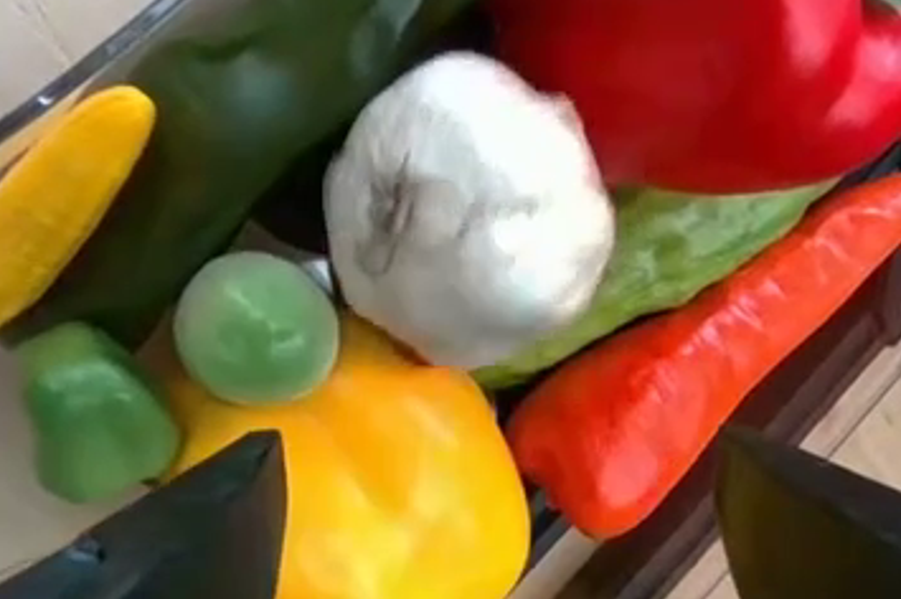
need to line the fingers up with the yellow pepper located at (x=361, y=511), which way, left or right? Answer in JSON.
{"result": "left"}

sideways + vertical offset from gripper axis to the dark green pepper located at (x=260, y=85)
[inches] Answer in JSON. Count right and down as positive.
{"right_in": -1.3, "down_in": -1.9}

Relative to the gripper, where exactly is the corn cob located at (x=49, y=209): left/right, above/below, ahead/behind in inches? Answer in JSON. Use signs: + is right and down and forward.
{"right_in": -2.8, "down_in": -1.1, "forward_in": 1.5}

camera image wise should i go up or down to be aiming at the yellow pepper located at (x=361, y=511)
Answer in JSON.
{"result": "down"}

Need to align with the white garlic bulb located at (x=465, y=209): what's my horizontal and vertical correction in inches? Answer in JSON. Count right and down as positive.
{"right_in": -0.1, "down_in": -1.2}

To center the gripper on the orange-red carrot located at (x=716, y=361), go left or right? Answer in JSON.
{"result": "right"}

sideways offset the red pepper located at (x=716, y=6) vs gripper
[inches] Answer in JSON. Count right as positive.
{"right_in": 1.3}

